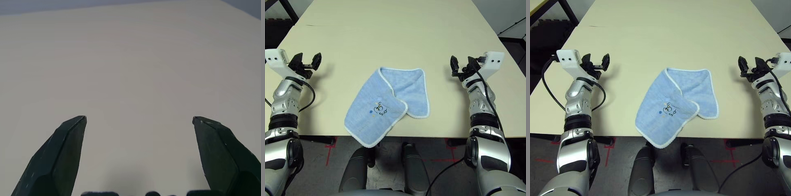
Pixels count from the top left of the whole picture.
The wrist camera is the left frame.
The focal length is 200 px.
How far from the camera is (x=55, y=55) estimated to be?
413mm

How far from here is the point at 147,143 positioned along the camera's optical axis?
21.0cm

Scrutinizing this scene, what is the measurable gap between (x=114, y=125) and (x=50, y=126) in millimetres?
76

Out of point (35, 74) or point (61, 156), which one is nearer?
point (61, 156)

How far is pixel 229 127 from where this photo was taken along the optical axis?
0.760ft

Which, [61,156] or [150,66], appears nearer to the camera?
[61,156]

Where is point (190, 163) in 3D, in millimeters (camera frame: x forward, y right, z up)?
(189, 55, -61)

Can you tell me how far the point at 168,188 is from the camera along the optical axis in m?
0.17

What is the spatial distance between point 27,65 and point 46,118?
0.621 ft

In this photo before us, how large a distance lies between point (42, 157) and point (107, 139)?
5.45 inches

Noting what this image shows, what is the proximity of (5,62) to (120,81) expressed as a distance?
0.854ft

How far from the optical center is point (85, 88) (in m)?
0.30

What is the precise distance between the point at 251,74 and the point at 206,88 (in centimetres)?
8.6

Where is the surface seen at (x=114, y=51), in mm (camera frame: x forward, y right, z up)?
(418, -34, 95)

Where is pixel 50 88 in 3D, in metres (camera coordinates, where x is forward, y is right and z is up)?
(0.308, -0.124, 0.014)

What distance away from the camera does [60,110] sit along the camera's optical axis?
0.26 meters

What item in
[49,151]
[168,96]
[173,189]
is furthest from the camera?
[168,96]

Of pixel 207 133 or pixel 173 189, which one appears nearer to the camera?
pixel 207 133

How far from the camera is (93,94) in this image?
0.29 meters

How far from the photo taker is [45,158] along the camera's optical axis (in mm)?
78

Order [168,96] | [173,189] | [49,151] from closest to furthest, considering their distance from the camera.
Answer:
1. [49,151]
2. [173,189]
3. [168,96]

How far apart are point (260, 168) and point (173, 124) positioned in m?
0.16

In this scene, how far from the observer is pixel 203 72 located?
33.6 centimetres
